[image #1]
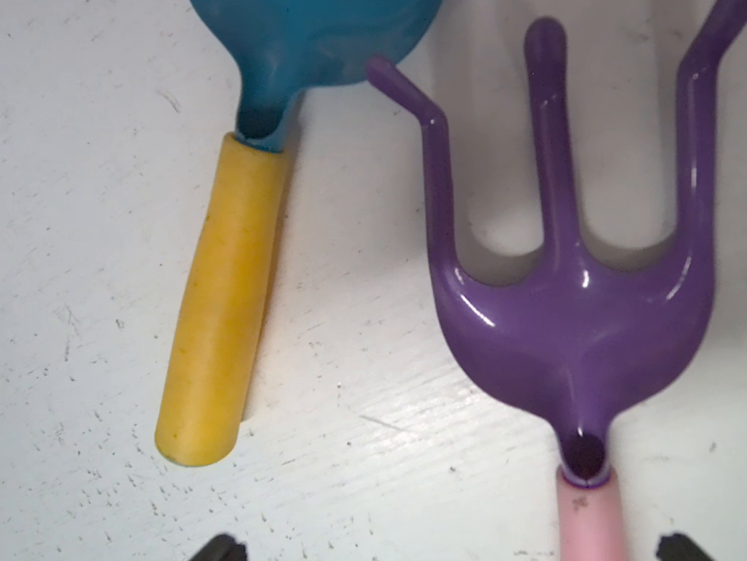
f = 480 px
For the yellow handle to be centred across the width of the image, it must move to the right.
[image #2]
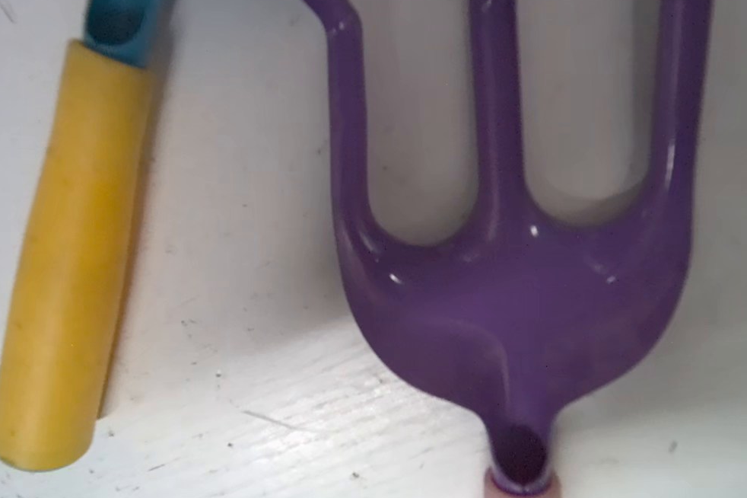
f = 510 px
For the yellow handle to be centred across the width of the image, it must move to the right.
